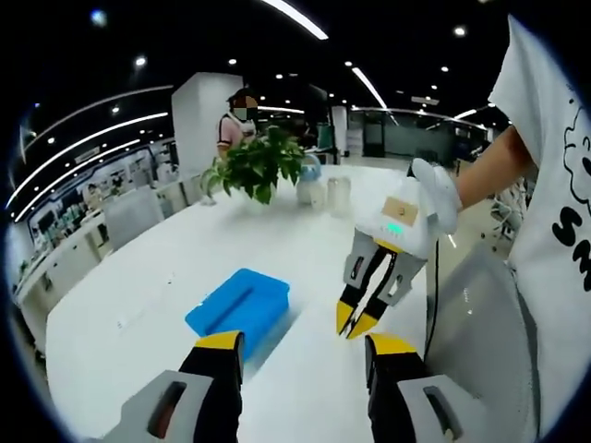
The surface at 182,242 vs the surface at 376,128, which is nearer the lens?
surface at 182,242
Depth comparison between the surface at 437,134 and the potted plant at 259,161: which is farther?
surface at 437,134
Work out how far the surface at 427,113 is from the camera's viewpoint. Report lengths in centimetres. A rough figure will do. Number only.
342
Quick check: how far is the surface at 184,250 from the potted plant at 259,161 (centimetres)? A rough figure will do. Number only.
39
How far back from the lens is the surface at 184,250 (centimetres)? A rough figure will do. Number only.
57
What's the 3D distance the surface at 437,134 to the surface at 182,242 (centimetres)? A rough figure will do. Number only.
540
